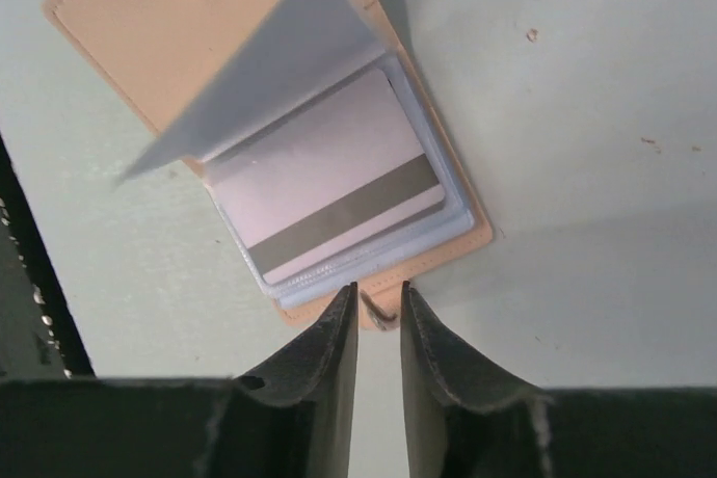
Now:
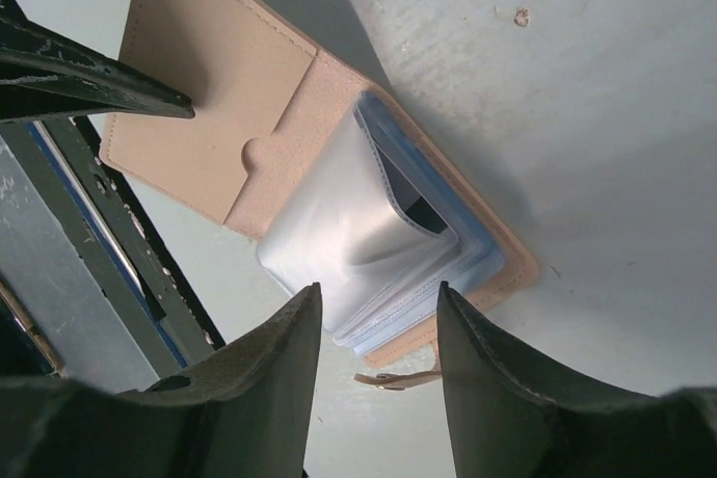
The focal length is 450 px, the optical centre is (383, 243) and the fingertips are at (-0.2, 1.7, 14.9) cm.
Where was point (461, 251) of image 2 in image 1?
[438, 206]
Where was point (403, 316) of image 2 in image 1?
[357, 266]
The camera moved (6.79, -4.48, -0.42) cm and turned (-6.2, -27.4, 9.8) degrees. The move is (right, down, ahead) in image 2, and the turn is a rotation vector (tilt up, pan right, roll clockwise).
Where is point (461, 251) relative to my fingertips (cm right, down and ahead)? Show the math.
Match in image 1: (438, 206)
Lens distortion: small
Without the rotation = (438, 206) rotated by (6.2, 27.4, -9.8) degrees = (679, 111)
Disparity in x = 679 - 461 = 218 px
Pixels from centre = 679 - 383 = 296 px
Depth = (focal length * move right - pixels from centre * move ahead) / disparity = (450 * 6.79 - 296 * (-0.42)) / 218 = (3055.5 - (-124.32)) / 218 = 3179.82 / 218 = 14.6 cm
Right of the camera = (x - centre x) * depth / focal length = (461 - 383) * 14.6 / 450 = 2.5 cm
Down from the camera = (y - centre y) * depth / focal length = (251 - 243) * 14.6 / 450 = 0.3 cm
From the fingertips = (right, down, depth) - fingertips = (2.5, 0.3, 14.6) - (-0.2, 1.7, 14.9) = (2.7, -1.4, -0.3) cm
Between the fingers? maybe
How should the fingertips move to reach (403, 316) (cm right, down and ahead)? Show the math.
Match in image 1: (357, 266)
Lens distortion: small
Without the rotation = (357, 266) rotated by (6.2, 27.4, -9.8) degrees = (584, 201)
Disparity in x = 584 - 403 = 181 px
Pixels from centre = 584 - 383 = 201 px
Depth = (focal length * move right - pixels from centre * move ahead) / disparity = (450 * 6.79 - 201 * (-0.42)) / 181 = (3055.5 - (-84.42)) / 181 = 3139.92 / 181 = 17.3 cm
Right of the camera = (x - centre x) * depth / focal length = (403 - 383) * 17.3 / 450 = 0.8 cm
Down from the camera = (y - centre y) * depth / focal length = (316 - 243) * 17.3 / 450 = 2.8 cm
From the fingertips = (right, down, depth) - fingertips = (0.8, 2.8, 17.3) - (-0.2, 1.7, 14.9) = (1.0, 1.1, 2.4) cm
Between the fingers? no
